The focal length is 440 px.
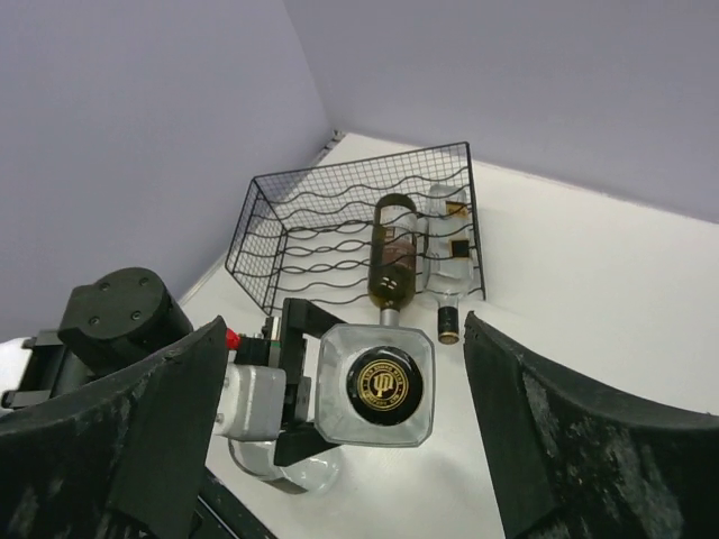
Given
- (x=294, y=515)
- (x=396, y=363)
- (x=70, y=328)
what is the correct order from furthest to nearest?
(x=294, y=515)
(x=70, y=328)
(x=396, y=363)

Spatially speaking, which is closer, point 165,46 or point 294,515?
point 294,515

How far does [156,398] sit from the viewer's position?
3.85 inches

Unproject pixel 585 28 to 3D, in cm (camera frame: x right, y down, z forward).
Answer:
(29.1, -31.7, 56.7)

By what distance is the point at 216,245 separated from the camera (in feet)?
3.022

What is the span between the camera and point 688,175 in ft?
2.067

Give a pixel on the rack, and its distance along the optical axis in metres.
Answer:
[326,213], 0.880 metres

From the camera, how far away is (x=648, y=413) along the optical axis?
2.73 inches

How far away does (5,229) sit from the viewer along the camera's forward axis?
0.623 m

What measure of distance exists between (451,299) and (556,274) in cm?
18.0

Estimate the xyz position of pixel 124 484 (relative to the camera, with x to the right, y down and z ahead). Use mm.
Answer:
(-46, 41, 84)

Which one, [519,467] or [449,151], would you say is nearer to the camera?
[519,467]

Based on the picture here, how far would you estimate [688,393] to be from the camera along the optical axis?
52.8cm

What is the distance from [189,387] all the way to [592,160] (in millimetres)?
753

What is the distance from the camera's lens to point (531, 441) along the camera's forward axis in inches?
3.60

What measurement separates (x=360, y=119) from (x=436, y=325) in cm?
54.0

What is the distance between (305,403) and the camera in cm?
36.7

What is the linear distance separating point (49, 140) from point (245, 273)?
1.180 feet
